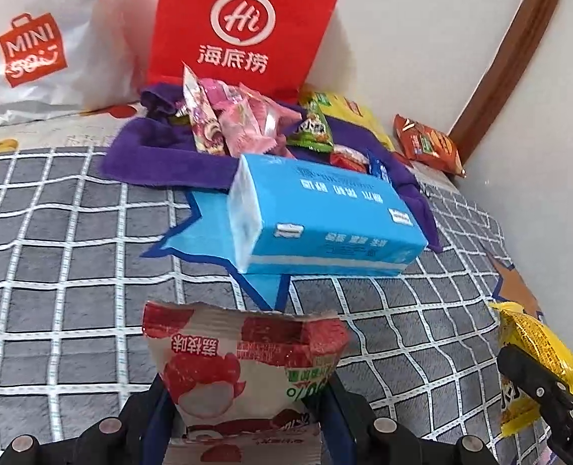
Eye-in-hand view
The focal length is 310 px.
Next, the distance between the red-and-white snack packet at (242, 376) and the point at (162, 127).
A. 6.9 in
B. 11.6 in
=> B.
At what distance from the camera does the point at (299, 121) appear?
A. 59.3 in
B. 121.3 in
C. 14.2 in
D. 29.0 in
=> C.
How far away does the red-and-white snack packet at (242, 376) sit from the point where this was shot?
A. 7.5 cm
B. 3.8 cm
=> A.
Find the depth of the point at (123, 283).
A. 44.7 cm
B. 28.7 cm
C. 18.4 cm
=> C.
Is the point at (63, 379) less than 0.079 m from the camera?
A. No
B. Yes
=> A.
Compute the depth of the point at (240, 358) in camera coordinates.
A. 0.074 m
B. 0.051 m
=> A.
